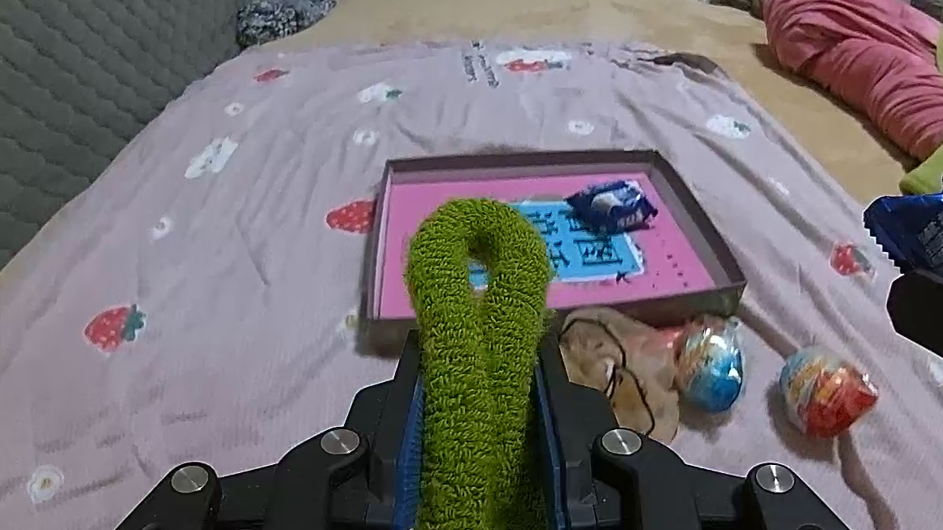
### Moving sideways, through which edge could the lilac strawberry-print cover at [210, 270] leave the frame only after the longer trip: right or left?
right

### If the left and right halves of the photo were swapped, would the small blue snack packet at [613, 209] end up in the right half?
no

### Going by the picture, should the lilac strawberry-print cover at [210, 270] be shifted right or left to make it less off-centre?
right

